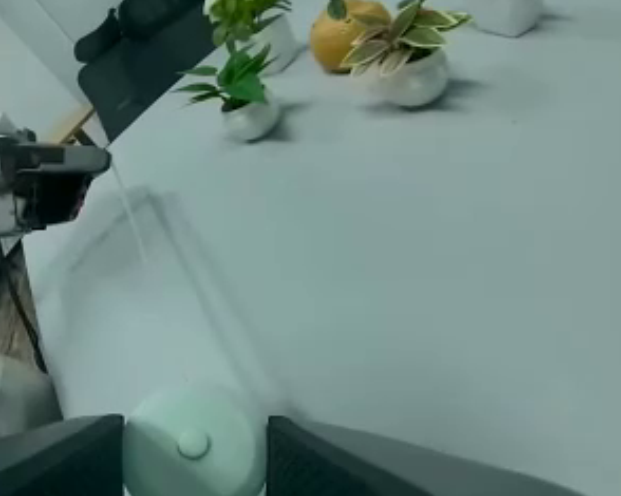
[INFO] 3D distance between pixel (70,437) and pixel (279,302): 14.9 cm
[INFO] measured depth of pixel (70,437): 5.7 cm
[INFO] line length pixel (315,93) to pixel (328,235): 21.8 cm
